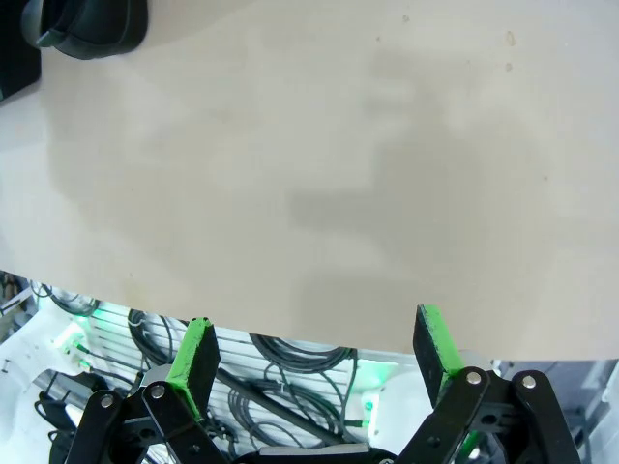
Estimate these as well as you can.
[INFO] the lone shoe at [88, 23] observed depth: 19cm
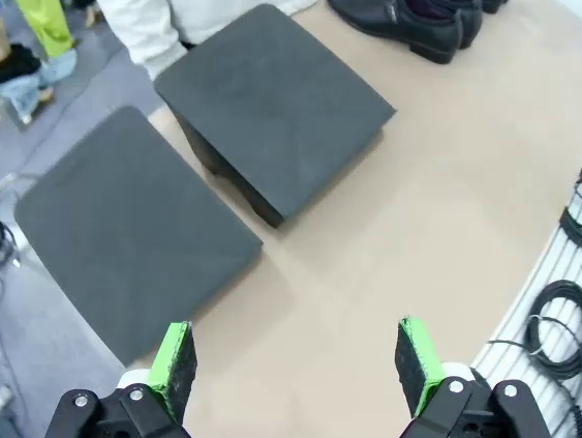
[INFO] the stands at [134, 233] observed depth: 40cm
